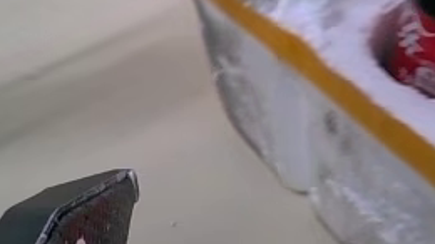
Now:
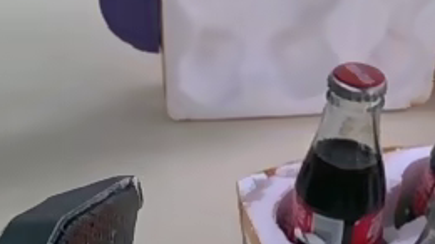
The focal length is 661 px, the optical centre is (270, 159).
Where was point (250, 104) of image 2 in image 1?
out of view
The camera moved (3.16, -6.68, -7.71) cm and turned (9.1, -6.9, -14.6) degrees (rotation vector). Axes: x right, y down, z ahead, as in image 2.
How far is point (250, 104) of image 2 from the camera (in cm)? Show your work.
Match in image 1: out of view, so can't triangulate
Depth by eye ≈ 59.1 cm
